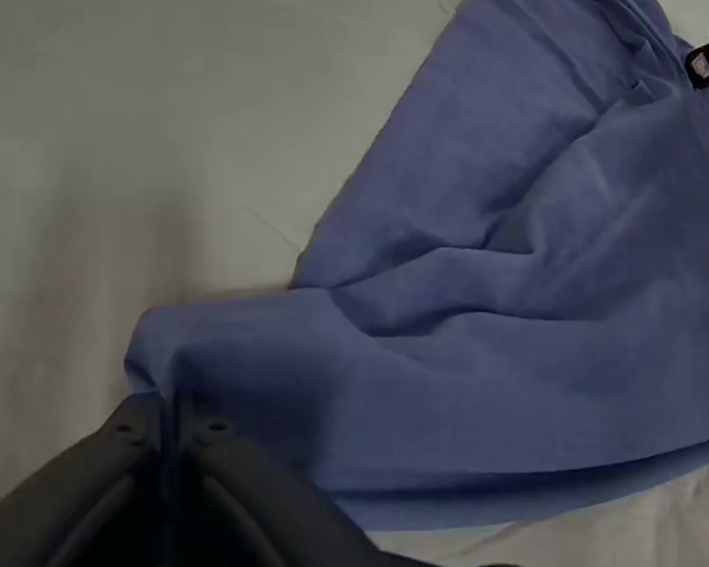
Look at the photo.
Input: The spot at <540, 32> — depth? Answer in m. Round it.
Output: 0.28 m from the camera.
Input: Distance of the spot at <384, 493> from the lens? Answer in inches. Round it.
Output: Approximately 6 in.
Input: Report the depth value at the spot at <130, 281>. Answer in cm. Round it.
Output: Roughly 13 cm.
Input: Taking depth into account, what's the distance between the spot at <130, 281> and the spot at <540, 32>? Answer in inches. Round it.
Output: 11 in
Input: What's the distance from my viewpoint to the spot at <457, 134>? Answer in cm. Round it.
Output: About 21 cm.
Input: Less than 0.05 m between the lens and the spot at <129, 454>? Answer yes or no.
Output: No
